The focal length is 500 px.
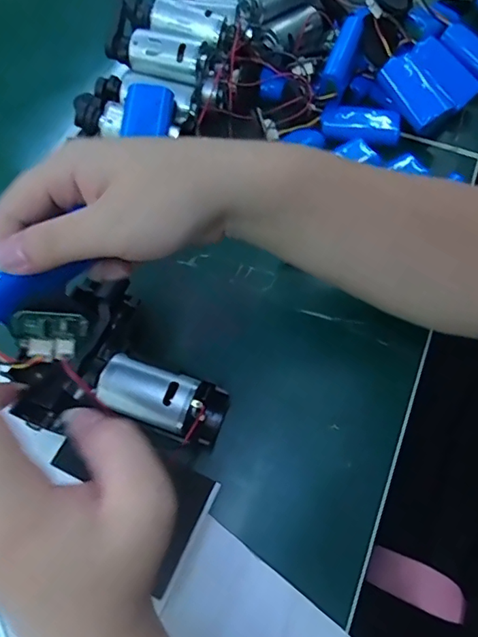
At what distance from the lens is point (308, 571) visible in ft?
0.979

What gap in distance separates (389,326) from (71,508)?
24.3cm

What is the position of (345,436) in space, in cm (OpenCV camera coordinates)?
(7.0, 7.7, 33.1)

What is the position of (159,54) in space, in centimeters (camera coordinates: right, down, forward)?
(-6.4, -21.2, 39.7)

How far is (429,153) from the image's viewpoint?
0.436m

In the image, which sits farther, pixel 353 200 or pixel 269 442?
pixel 269 442

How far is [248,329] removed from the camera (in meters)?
0.366

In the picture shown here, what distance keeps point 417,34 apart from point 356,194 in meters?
0.264

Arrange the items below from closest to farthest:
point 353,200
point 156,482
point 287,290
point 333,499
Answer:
point 156,482
point 353,200
point 333,499
point 287,290

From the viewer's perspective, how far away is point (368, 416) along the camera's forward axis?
33.3cm

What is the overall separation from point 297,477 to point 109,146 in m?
0.226

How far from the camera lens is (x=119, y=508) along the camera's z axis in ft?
0.676

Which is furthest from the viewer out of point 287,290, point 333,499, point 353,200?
point 287,290

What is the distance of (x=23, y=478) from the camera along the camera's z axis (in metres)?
0.193

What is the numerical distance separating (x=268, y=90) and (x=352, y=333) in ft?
0.780

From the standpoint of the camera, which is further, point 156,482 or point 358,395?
point 358,395

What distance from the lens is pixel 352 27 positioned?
0.414m

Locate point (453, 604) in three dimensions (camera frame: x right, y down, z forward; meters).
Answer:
(0.162, 0.216, 0.382)

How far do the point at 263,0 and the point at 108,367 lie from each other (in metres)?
0.333

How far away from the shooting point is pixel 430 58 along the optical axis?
0.432 m

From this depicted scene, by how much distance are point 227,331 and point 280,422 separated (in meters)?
0.076

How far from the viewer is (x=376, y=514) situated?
315 mm

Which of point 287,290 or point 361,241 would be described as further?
point 287,290
